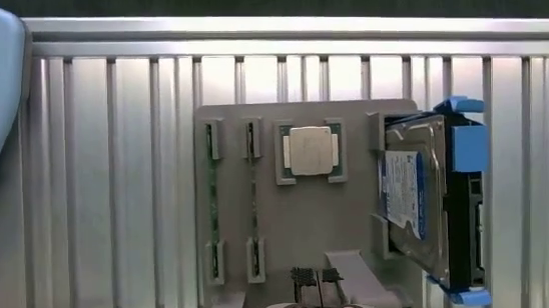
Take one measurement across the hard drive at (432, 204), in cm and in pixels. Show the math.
True span ≈ 10.5 cm
Edge pixels: (432, 279), (433, 111)
Span in pixels = sqrt((433 - 432)^2 + (279 - 111)^2) = 168 px
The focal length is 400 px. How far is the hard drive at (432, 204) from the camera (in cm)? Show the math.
Depth = focal length * true span / span in pixels = 400 * 10.5 / 168 = 25.0 cm
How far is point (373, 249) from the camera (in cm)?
37.1
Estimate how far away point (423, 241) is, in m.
0.259
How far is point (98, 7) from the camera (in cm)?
119.0
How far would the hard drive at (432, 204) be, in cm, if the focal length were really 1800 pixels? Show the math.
Depth = focal length * true span / span in pixels = 1800 * 10.5 / 168 = 112.5 cm
